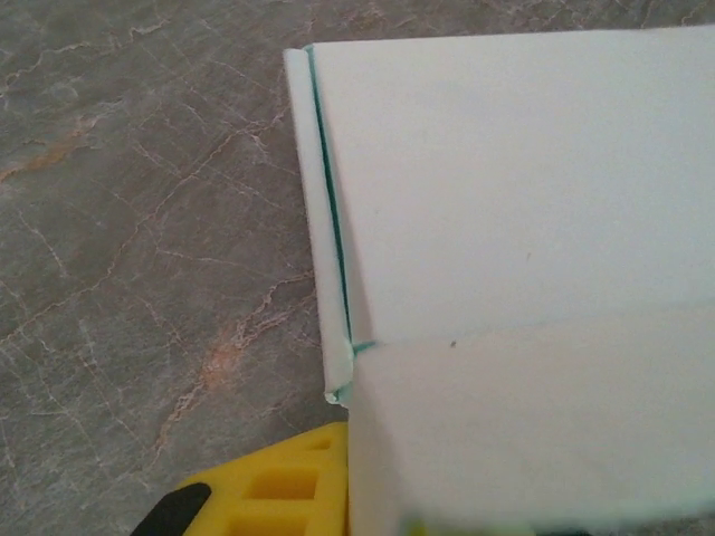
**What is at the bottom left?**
A yellow gripper finger with a black part

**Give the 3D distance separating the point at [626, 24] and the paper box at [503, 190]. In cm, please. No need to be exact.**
16 cm

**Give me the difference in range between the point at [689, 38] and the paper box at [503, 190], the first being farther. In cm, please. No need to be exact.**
4 cm

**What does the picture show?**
A white, folded cardboard-like object with teal edges lies on a grey veined surface, with part of a yellow and black gripper at the bottom.

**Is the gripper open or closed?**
Can't tell; only part is visible

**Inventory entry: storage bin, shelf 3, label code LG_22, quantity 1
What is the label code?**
LG_22

